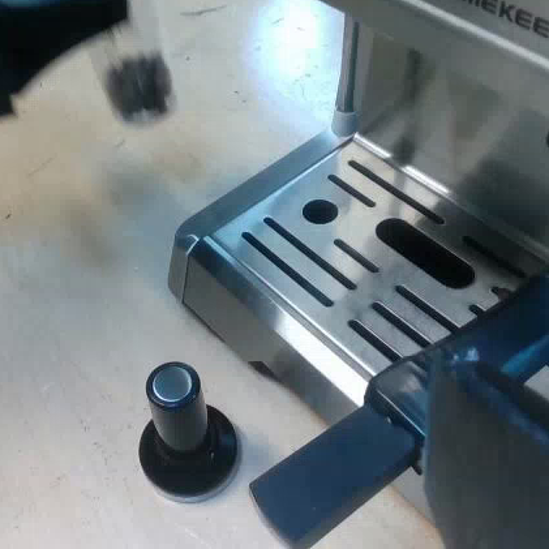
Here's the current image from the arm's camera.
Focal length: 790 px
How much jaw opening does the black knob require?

About 4.6 centimetres

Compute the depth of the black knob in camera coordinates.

About 37.0 centimetres

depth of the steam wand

About 40.6 centimetres

